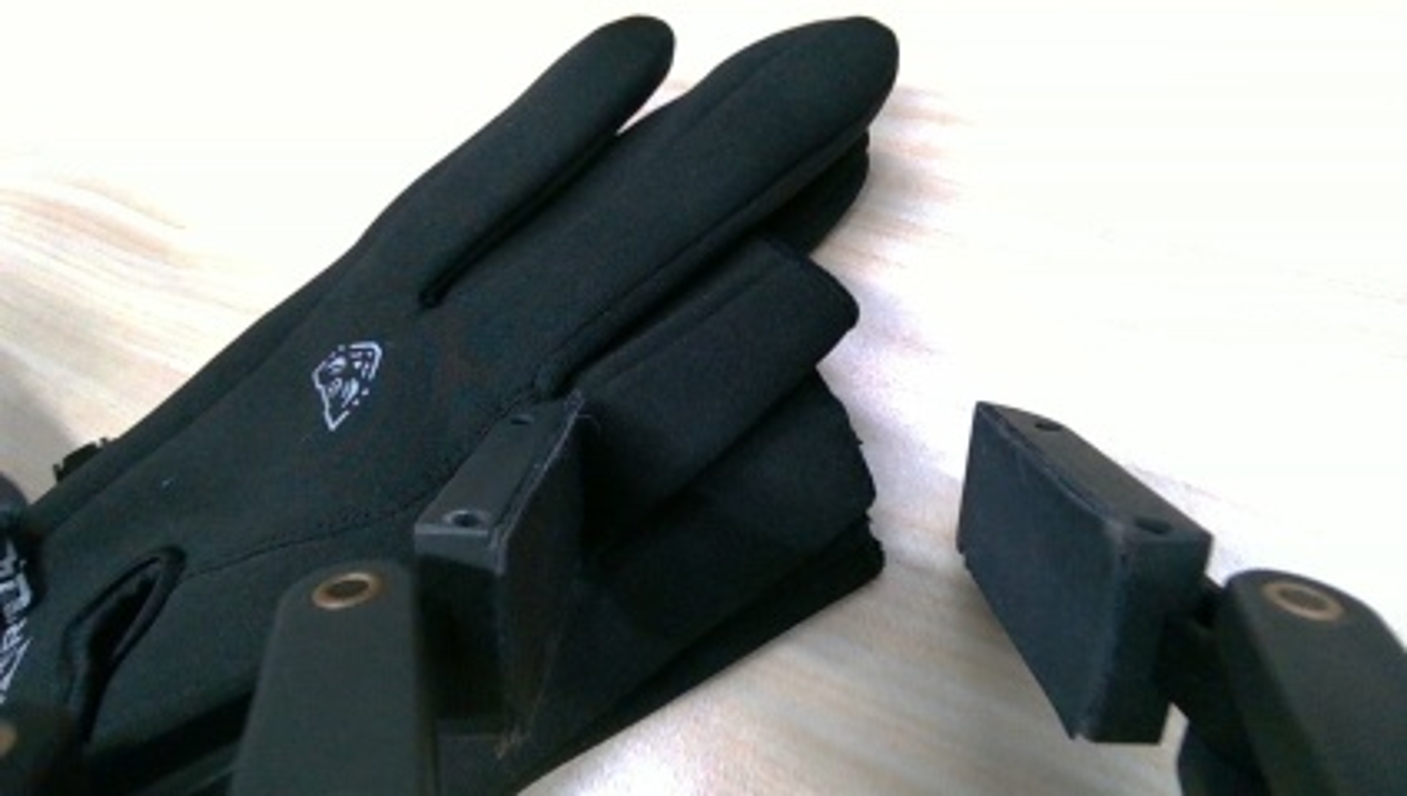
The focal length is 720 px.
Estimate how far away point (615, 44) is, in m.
0.122
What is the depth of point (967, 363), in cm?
12.4
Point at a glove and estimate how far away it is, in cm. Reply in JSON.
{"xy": [565, 270], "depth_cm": 11.1}
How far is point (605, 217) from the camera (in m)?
0.114
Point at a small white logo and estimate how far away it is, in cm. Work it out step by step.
Pixel: (343, 376)
Edges: (322, 402), (378, 346)
Span in the image = √((378 - 322)² + (402 - 346)²) = 79 px
Physical span ≈ 1.3 cm
Distance = focal length · physical span / span in the image = 720 · 1.3 / 79 = 11.8 cm
